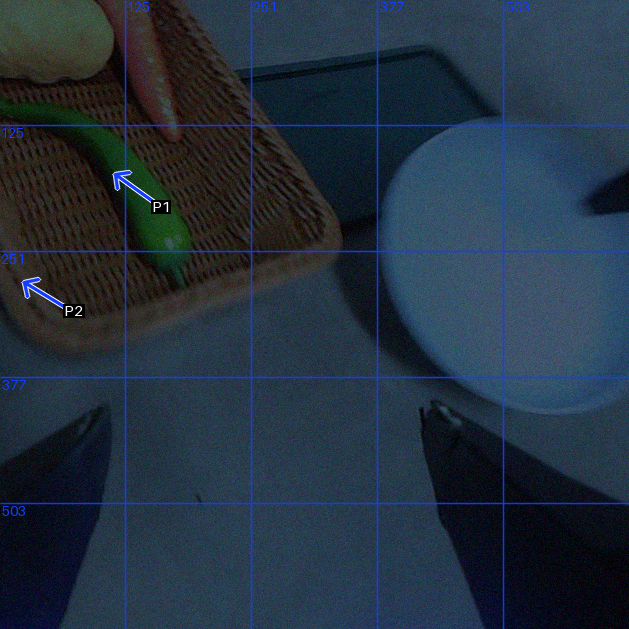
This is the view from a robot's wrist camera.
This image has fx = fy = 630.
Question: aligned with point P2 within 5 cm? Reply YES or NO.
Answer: NO

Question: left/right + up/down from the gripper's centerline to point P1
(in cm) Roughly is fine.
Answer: 9 cm left, 1 cm up

